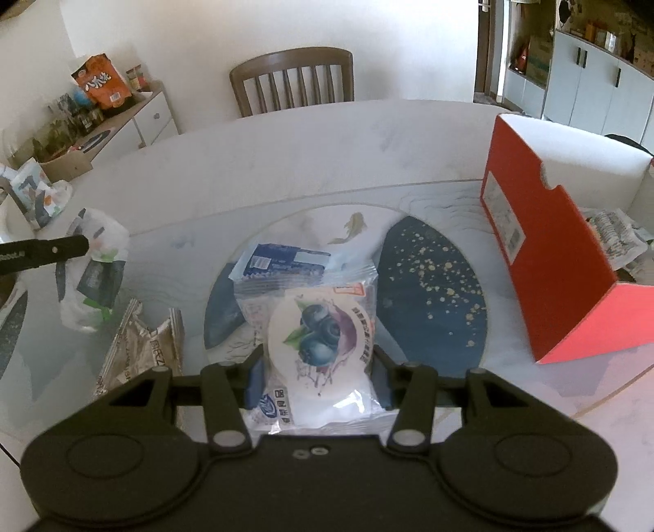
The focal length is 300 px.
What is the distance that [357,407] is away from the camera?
11.4 cm

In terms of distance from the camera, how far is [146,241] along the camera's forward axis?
13.39 inches

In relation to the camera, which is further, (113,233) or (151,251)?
(151,251)

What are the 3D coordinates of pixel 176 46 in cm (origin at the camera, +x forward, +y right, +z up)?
(80.2, -54.5, 88.6)

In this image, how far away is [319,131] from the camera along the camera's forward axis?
44.8 centimetres

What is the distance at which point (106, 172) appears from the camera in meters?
0.513

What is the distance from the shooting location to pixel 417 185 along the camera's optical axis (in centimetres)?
33.7

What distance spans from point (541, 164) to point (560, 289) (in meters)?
0.096

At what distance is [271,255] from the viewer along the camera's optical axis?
0.276 m

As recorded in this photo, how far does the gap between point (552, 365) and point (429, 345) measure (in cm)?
11.2

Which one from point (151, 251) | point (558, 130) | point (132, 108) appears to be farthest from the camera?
point (132, 108)

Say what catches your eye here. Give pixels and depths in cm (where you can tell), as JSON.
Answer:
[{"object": "crumpled silver wrapper", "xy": [141, 348]}, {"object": "round blue-and-white mat", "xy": [429, 287], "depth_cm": 25.2}, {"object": "blue packet", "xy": [285, 263]}, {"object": "red box", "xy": [547, 262], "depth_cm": 18.0}, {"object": "clear-wrapped blueberry bun", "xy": [314, 339]}]

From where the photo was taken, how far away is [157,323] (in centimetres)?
26.2

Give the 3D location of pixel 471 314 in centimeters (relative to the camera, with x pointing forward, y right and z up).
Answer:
(23.0, 12.5, -2.9)

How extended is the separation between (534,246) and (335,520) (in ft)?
0.802

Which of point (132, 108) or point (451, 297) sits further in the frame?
point (132, 108)

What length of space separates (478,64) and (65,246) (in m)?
3.365

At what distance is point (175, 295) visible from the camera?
0.281m
